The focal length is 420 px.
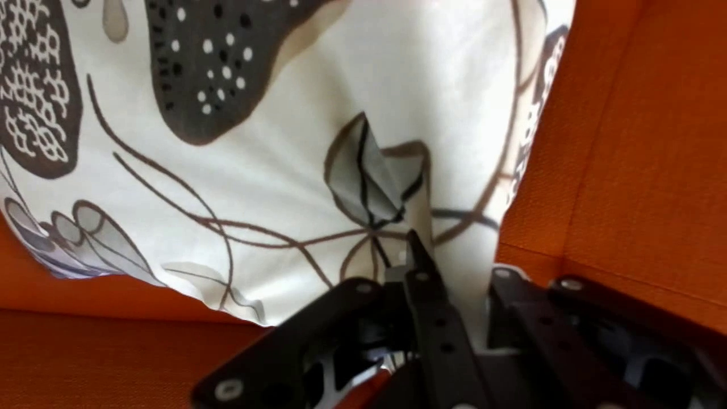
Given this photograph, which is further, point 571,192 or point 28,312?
point 28,312

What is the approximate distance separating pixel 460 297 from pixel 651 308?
49 millimetres

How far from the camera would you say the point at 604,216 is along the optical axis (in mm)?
276

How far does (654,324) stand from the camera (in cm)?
10.3

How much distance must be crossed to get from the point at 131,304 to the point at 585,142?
44.0 cm

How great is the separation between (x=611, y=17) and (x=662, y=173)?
0.113m

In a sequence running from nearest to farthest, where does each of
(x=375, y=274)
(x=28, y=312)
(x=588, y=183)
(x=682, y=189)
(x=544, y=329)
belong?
1. (x=544, y=329)
2. (x=375, y=274)
3. (x=682, y=189)
4. (x=588, y=183)
5. (x=28, y=312)

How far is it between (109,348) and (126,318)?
60mm

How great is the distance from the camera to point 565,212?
0.964 feet

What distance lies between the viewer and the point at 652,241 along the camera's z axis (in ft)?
0.841

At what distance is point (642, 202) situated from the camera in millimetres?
262

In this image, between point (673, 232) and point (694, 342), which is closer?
point (694, 342)

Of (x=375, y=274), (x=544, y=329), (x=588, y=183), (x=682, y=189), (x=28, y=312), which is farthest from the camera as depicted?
(x=28, y=312)

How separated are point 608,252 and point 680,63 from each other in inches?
4.84

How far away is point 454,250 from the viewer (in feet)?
0.409

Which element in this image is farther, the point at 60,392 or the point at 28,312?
the point at 28,312

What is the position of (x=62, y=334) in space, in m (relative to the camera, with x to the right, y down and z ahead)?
(-0.274, 0.115, 0.376)

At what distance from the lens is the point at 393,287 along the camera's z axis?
5.11 inches

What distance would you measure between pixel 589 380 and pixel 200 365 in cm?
38.0

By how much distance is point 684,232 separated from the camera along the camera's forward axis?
0.807 ft

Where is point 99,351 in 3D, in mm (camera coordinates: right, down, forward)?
(-234, 127, 365)

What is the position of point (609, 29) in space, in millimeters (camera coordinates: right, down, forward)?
(165, -121, 283)

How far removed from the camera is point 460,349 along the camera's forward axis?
8.8cm
